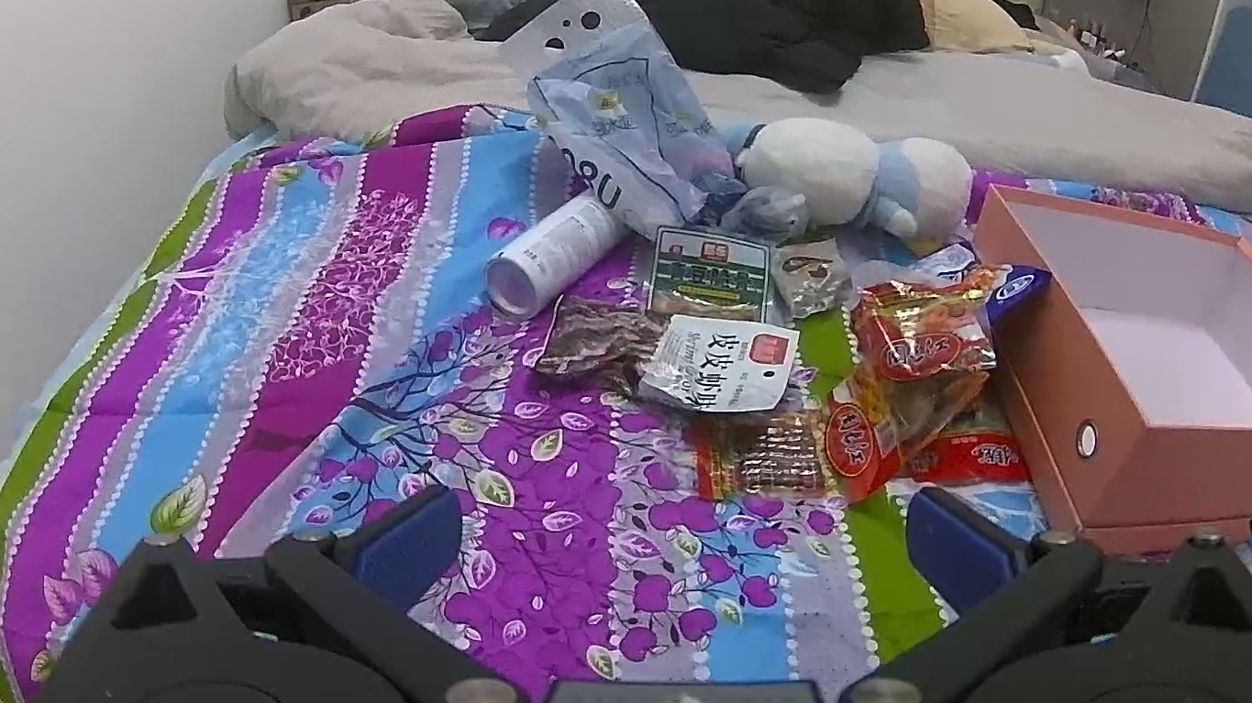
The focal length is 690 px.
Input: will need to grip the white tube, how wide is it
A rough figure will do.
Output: 6 centimeters.
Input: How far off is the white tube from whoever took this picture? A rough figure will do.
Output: 57 centimeters.
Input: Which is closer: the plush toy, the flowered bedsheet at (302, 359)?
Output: The flowered bedsheet.
